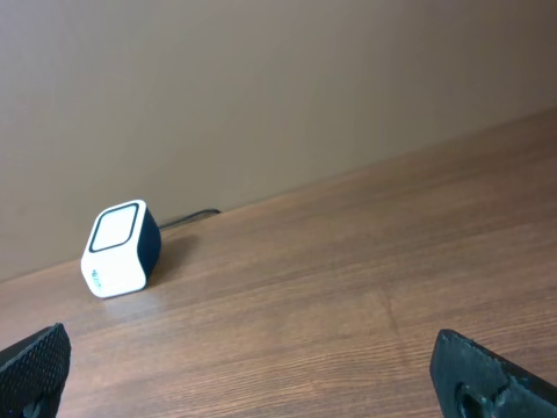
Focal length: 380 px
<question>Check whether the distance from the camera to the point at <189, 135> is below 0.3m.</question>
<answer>No</answer>
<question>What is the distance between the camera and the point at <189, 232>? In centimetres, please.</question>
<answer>About 60.8cm</answer>
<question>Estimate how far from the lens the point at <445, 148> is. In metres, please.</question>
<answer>About 0.583m</answer>
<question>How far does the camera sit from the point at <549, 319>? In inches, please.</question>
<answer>About 11.2in</answer>
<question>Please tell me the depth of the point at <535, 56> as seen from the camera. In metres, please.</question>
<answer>About 0.555m</answer>
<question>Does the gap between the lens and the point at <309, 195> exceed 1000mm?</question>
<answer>No</answer>
